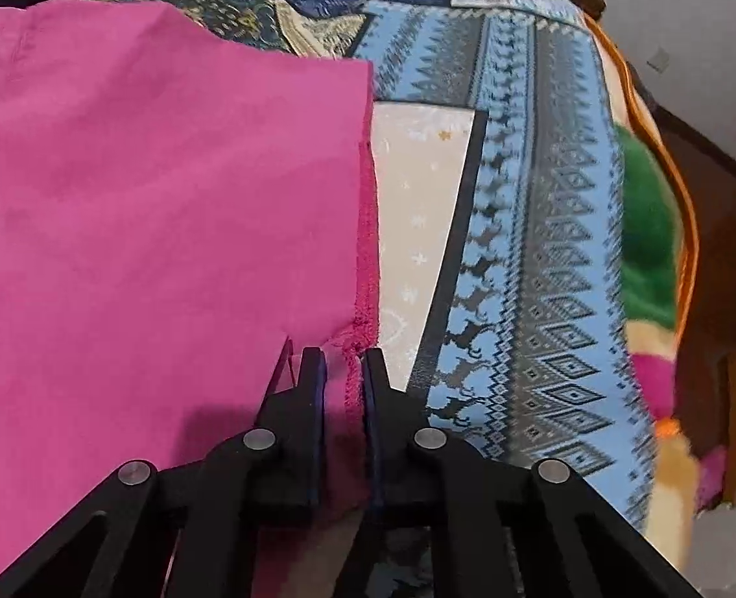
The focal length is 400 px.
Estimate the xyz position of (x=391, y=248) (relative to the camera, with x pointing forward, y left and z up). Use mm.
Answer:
(161, -10, 20)

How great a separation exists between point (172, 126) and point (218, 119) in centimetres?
2.3

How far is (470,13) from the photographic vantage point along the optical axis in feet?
0.819

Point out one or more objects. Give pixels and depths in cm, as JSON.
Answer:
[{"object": "pants", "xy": [102, 225], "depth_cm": 12.9}, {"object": "leg hem", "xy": [366, 251], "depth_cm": 15.0}]

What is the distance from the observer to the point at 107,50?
145mm

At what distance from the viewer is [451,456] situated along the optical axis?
0.076 meters

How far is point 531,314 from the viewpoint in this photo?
15.0 cm

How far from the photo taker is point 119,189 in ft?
0.453

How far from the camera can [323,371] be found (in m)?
0.108

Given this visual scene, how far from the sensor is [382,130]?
200 millimetres

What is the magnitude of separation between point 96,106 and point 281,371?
0.152 metres

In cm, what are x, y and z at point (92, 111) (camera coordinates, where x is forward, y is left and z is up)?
(13.9, 12.8, 8.5)

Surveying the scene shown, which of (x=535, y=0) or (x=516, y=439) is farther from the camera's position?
(x=535, y=0)

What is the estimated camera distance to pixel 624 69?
223 mm

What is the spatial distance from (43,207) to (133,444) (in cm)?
10.4

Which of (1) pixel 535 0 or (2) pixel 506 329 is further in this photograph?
(1) pixel 535 0

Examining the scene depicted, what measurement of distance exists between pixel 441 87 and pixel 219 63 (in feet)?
0.434

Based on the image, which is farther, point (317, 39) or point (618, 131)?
point (317, 39)
